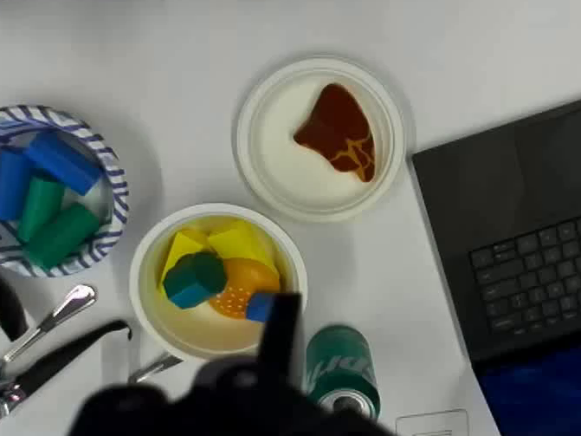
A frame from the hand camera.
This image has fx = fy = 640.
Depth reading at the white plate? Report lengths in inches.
24
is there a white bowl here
Yes.
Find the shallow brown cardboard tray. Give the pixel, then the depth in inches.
Not visible.
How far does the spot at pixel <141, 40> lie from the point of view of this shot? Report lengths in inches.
23
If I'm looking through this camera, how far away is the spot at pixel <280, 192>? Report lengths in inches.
24
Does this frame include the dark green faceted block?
Yes.
